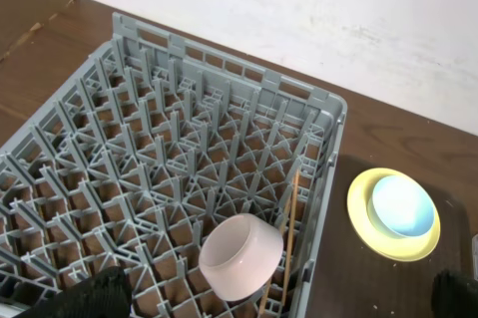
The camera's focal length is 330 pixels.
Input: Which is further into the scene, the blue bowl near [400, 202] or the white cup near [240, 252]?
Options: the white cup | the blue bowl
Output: the blue bowl
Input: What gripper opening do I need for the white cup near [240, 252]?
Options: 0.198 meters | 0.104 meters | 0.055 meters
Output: 0.104 meters
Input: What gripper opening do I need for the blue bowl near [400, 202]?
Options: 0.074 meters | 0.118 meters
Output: 0.118 meters
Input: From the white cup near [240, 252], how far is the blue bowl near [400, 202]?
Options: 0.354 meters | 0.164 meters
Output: 0.354 meters
